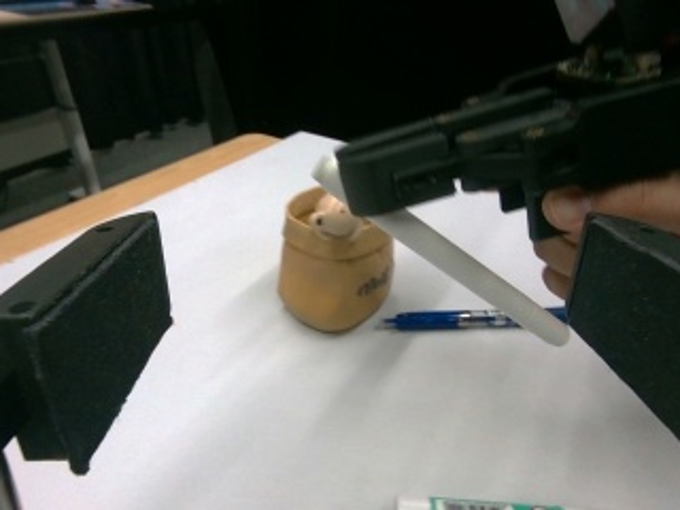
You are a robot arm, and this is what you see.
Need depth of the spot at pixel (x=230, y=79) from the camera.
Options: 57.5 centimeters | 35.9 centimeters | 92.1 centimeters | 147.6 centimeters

147.6 centimeters

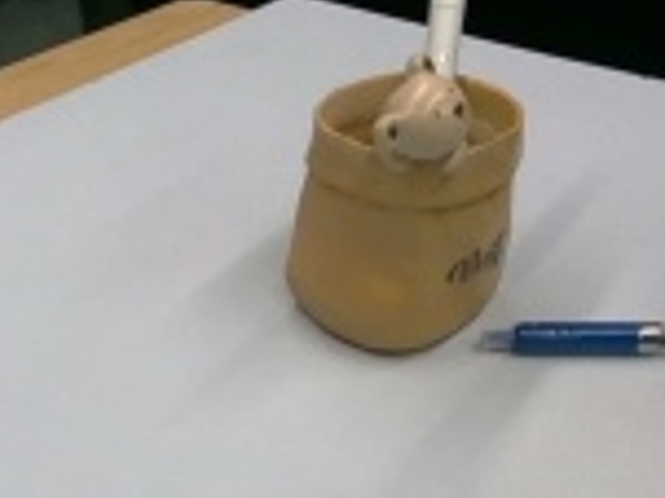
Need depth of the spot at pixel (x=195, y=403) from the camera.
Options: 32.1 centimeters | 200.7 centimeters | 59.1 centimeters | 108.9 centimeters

32.1 centimeters

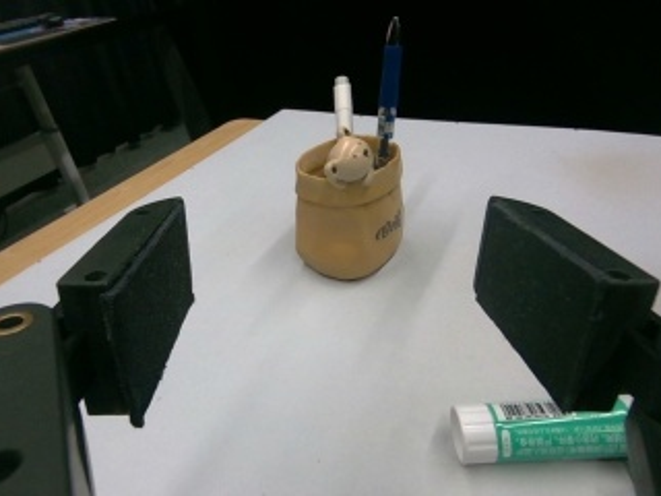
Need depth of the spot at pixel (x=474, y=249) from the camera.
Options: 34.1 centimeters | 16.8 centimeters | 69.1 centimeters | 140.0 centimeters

34.1 centimeters

